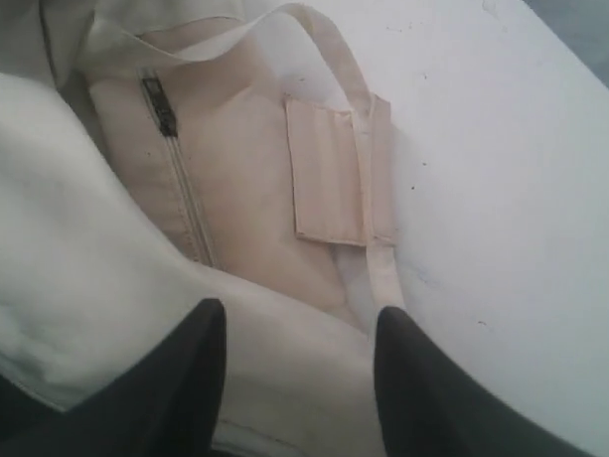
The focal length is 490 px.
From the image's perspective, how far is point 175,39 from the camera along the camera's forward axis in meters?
0.303

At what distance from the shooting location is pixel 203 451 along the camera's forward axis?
0.332ft

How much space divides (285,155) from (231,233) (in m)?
0.063

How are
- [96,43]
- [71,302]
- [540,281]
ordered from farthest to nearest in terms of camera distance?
1. [540,281]
2. [96,43]
3. [71,302]

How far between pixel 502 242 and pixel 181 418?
0.327 m

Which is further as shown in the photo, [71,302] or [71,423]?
[71,302]

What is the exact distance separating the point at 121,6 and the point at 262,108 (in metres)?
0.101

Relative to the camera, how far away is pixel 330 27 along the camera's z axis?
33.5 cm

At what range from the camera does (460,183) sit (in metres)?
0.365

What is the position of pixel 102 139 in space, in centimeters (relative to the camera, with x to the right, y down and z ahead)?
(-12.4, -5.5, 30.0)

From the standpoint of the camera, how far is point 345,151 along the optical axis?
0.341 metres

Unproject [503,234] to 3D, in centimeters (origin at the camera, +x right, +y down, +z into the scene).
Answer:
(14.7, 0.5, 36.4)

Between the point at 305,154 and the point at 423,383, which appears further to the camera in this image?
the point at 305,154

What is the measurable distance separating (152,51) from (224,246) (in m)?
0.129

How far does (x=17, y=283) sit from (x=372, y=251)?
7.72 inches

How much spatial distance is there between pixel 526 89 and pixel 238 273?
28.2 cm

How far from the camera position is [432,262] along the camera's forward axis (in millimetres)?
343

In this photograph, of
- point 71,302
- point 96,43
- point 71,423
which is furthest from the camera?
point 96,43

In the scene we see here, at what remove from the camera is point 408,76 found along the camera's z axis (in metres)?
0.378

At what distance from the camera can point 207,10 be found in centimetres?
30.8

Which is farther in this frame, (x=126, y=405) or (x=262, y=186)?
(x=262, y=186)

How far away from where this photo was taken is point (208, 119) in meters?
0.305

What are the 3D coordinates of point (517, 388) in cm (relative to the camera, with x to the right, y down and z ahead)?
(14.4, 10.9, 34.1)
